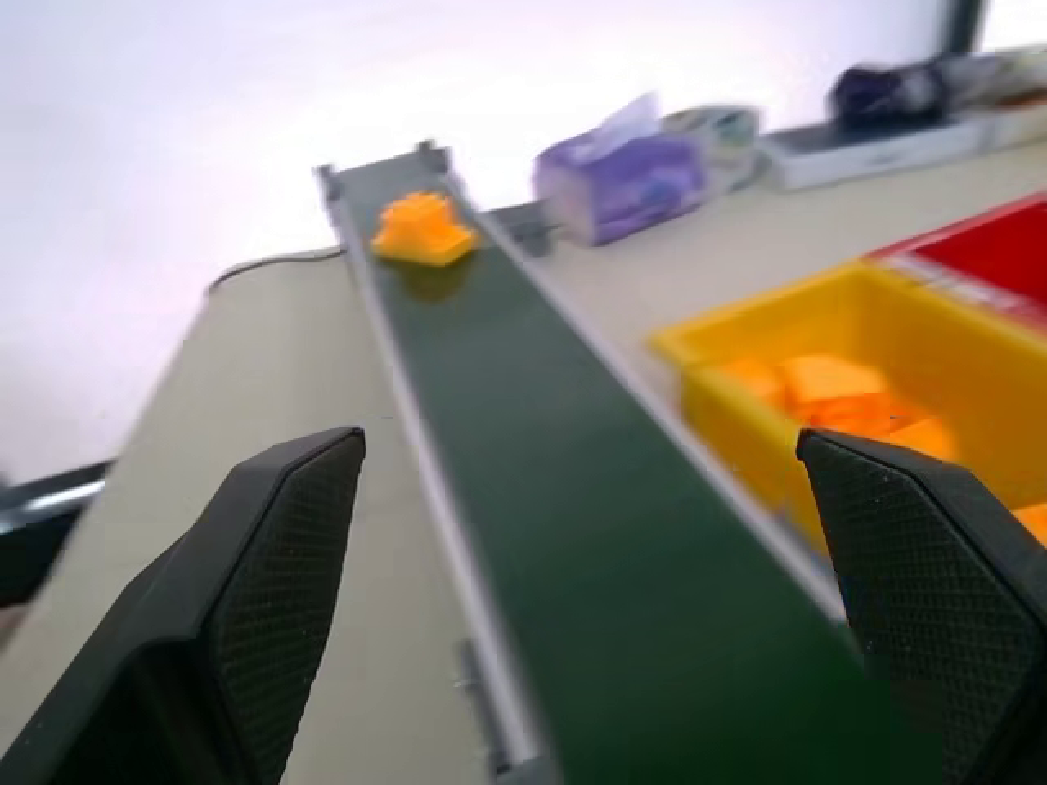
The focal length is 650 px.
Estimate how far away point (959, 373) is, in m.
0.27
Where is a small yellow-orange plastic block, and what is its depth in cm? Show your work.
Location: (422, 226)
Endpoints: (380, 222), (476, 236)
Size in pixels = √((476 - 380)² + (236 - 222)²) = 97 px
Physical size ≈ 6.4 cm
Depth = focal length × physical size / size in pixels = 650 × 6.4 / 97 = 42.9 cm
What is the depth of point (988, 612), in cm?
6.3
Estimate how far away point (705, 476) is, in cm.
20.4
